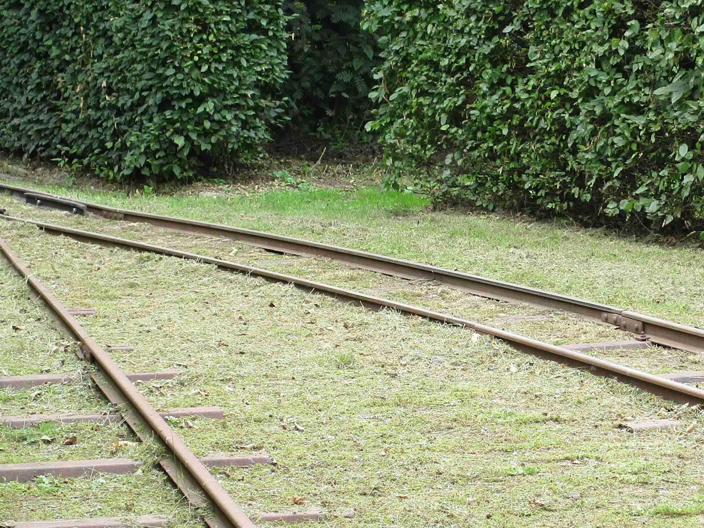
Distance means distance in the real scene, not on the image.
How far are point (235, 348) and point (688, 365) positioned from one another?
2.90 meters

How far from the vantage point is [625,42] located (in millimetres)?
13853

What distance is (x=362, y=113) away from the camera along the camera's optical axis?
25.7 meters

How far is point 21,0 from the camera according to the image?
2304 cm

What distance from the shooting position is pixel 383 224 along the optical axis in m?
15.9

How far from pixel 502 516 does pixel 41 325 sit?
4.90 metres

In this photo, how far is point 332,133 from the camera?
25.5 metres

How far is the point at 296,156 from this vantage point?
24312mm

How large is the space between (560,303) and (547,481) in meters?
4.00

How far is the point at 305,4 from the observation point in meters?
25.6

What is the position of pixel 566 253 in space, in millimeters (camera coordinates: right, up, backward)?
(2043, 94, -13276)

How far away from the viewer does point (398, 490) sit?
629 centimetres

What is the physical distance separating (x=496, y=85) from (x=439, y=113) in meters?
1.04

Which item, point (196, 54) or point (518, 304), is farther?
point (196, 54)

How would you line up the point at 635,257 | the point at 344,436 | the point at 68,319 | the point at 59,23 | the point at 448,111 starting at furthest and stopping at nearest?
the point at 59,23
the point at 448,111
the point at 635,257
the point at 68,319
the point at 344,436

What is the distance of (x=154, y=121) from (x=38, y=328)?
10134 mm

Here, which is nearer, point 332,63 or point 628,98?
point 628,98

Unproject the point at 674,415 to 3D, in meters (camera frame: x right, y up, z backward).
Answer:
(1.72, -0.81, -7.38)

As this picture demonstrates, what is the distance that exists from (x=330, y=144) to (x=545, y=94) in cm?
1029

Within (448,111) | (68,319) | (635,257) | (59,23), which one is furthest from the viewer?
(59,23)

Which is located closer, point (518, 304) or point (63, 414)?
point (63, 414)

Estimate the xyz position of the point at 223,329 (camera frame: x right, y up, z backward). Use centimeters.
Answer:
(-90, -46, -980)

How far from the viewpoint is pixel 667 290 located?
1104 cm
